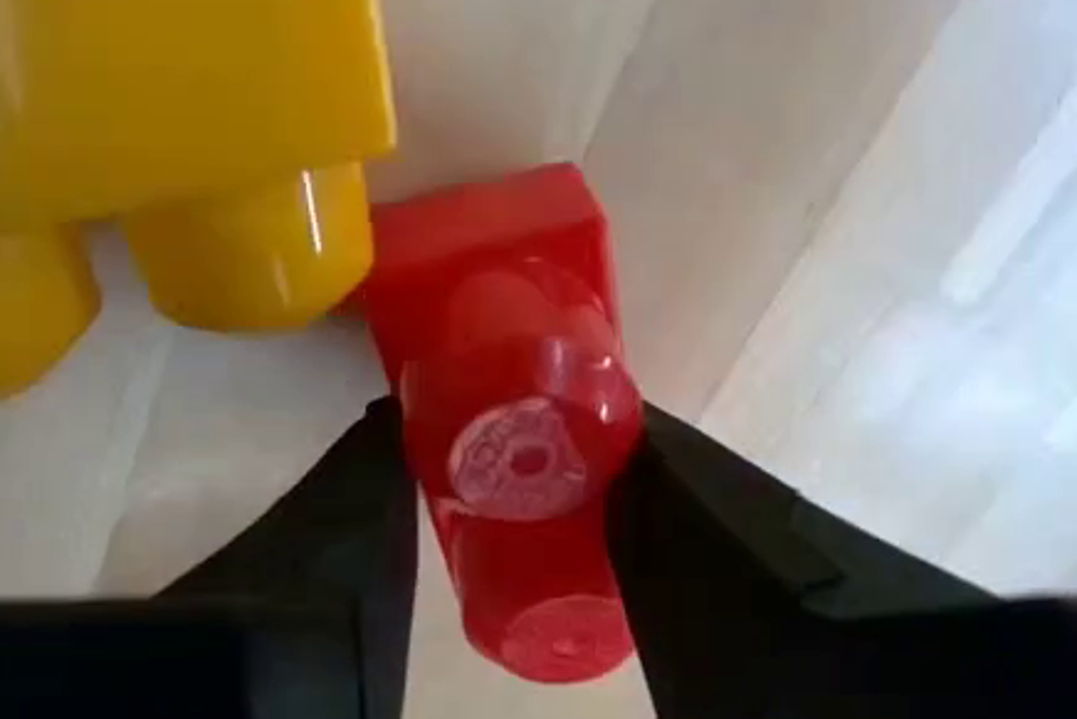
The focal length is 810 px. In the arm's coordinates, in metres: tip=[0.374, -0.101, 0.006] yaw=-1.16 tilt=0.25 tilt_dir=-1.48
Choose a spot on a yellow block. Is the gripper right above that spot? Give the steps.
Yellow block: pixel (8, 65)
Where the gripper would land: (499, 448)
Error right in the image ≈ -0.046 m
Error up in the image ≈ 0.055 m
Image right, in the arm's axes = (cos(yaw), sin(yaw)) = (cos(-1.16), sin(-1.16)) = (0.399, -0.917)
Image up, in the arm's axes = (-sin(yaw), cos(yaw)) = (0.917, 0.399)
Move = error right · image right + error up · image up = -0.046 · (0.399, -0.917) + 0.055 · (0.917, 0.399) = (0.032, 0.064) m
New position = tip + move = (0.374, -0.101) + (0.032, 0.064) = (0.406, -0.037) m
Length of the move = √(0.032² + 0.064²) = 0.072 m
Lined up (within 0.02 m)? 0.072 ≥ 0.02, so no
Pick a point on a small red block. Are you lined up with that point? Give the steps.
Small red block: pixel (512, 448)
Where the gripper would land: (499, 448)
Error right in the image ≈ -0.007 m
Error up in the image ≈ 0.015 m
Image right, in the arm's axes = (cos(yaw), sin(yaw)) = (cos(-1.16), sin(-1.16)) = (0.399, -0.917)
Image up, in the arm's axes = (-sin(yaw), cos(yaw)) = (0.917, 0.399)
Move = error right · image right + error up · image up = -0.007 · (0.399, -0.917) + 0.015 · (0.917, 0.399) = (0.011, 0.012) m
New position = tip + move = (0.374, -0.101) + (0.011, 0.012) = (0.385, -0.089) m
Length of the move = √(0.011² + 0.012²) = 0.016 m
Lined up (within 0.02 m)? 0.016 < 0.02, so yes
